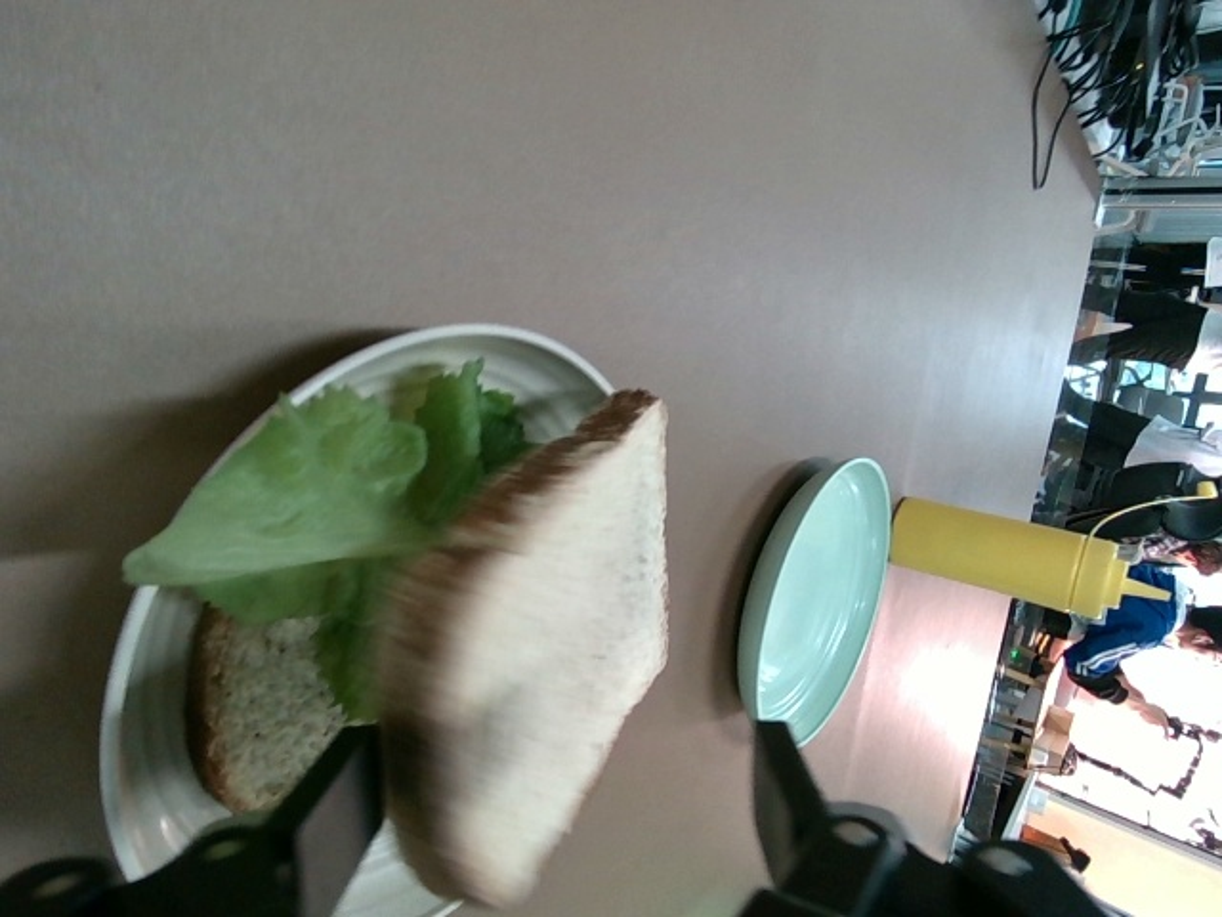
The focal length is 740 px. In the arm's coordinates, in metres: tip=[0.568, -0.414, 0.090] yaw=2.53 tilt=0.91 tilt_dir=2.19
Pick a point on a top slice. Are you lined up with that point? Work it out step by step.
Top slice: at (535, 640)
Where the gripper would land if lowered straight down: (554, 736)
Gap right in the image ≈ -0.002 m
Gap up in the image ≈ 0.025 m
Image right, in the arm's axes = (cos(yaw), sin(yaw)) = (cos(2.53), sin(2.53)) = (-0.819, 0.574)
Image up, in the arm's axes = (-sin(yaw), cos(yaw)) = (-0.574, -0.819)
Move = gap right × image right + gap up × image up = -0.002 × (-0.819, 0.574) + 0.025 × (-0.574, -0.819) = (-0.013, -0.022) m
Target = tip + move = (0.568, -0.414) + (-0.013, -0.022) = (0.555, -0.436) m
Distance to move = √((-0.013)² + (-0.022)²) = 0.026 m
Lined up (within 0.02 m)? 0.026 ≥ 0.02, so no
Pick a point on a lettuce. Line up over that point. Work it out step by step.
Lettuce: at (327, 488)
Where the gripper would land if lowered straight down: (554, 736)
Gap right in the image ≈ -0.016 m
Gap up in the image ≈ 0.055 m
Image right, in the arm's axes = (cos(yaw), sin(yaw)) = (cos(2.53), sin(2.53)) = (-0.819, 0.574)
Image up, in the arm's axes = (-sin(yaw), cos(yaw)) = (-0.574, -0.819)
Move = gap right × image right + gap up × image up = -0.016 × (-0.819, 0.574) + 0.055 × (-0.574, -0.819) = (-0.018, -0.054) m
Target = tip + move = (0.568, -0.414) + (-0.018, -0.054) = (0.550, -0.468) m
Distance to move = √((-0.018)² + (-0.054)²) = 0.057 m
Already lined up (within 0.02 m)? 0.057 ≥ 0.02, so no
